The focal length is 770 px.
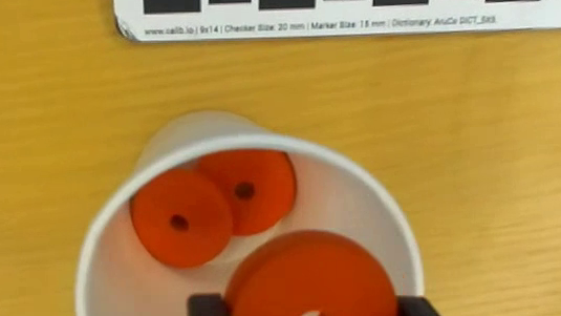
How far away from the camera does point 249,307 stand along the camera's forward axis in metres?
0.16

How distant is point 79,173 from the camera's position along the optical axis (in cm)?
28.8

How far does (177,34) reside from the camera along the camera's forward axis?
27.5 cm

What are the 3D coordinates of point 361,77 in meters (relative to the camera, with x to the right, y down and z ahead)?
(0.029, -0.029, 0.298)

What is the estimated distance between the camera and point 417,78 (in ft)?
0.99

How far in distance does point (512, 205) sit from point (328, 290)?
183 mm

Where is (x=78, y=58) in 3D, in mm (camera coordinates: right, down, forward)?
(-74, -36, 277)

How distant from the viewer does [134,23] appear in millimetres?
271

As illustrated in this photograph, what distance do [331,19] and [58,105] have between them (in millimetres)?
103

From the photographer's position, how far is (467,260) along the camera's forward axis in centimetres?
32.6

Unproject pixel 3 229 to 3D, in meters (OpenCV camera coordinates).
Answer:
(-0.108, 0.027, 0.288)

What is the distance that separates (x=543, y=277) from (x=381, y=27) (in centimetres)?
13.0

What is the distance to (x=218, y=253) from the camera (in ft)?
0.92

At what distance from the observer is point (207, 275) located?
0.935ft

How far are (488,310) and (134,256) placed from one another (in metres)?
0.16

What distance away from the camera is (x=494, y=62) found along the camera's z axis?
0.31m

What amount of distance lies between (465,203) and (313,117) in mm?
72
